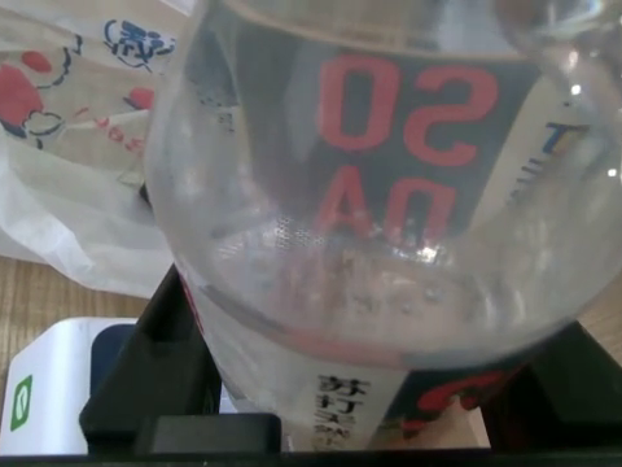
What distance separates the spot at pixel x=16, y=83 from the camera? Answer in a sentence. The depth is 25.9 cm.
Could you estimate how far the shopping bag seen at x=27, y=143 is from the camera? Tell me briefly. Maybe 24.3 cm.
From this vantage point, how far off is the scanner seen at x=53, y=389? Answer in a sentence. It's 14.6 cm away.
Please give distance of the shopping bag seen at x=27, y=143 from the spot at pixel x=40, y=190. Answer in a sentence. It comes to 3.8 cm.
